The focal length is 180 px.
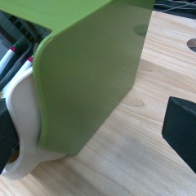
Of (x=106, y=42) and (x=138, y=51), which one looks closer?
(x=106, y=42)

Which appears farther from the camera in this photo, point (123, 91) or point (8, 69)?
point (123, 91)

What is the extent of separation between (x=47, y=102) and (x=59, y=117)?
0.077ft

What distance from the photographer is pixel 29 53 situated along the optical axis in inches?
5.80

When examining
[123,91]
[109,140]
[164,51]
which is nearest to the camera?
[109,140]

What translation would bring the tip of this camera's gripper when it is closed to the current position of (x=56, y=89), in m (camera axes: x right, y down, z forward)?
(-0.015, -0.013, -0.020)

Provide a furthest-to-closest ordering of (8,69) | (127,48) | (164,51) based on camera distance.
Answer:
1. (164,51)
2. (127,48)
3. (8,69)

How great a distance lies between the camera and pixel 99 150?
0.576 feet

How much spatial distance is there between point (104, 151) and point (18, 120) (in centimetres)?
11.4

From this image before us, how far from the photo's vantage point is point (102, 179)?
0.158 meters

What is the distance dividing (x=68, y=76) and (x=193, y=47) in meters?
0.296

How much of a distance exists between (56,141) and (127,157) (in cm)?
8.1

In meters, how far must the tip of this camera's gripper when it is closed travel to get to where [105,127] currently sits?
0.085

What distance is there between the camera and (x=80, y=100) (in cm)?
12.3

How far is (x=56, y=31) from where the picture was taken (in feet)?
0.249

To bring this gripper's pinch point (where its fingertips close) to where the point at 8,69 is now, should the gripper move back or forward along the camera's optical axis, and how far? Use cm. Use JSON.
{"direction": "forward", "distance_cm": 2.5}

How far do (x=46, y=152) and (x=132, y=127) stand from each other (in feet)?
0.345

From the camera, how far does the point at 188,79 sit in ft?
0.813

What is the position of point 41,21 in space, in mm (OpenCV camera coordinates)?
(-27, -37, 82)

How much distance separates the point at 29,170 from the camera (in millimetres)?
104

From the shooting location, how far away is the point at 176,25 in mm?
345

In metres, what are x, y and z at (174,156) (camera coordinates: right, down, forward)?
(0.071, 0.055, 0.176)

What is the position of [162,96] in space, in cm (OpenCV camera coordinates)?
(7.7, -0.1, 22.6)

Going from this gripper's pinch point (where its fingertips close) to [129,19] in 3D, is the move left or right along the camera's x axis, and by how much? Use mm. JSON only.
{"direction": "right", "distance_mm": 29}

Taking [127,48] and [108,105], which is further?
[108,105]

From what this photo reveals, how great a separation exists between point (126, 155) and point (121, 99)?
0.221 ft

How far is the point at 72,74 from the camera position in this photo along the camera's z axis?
100 mm
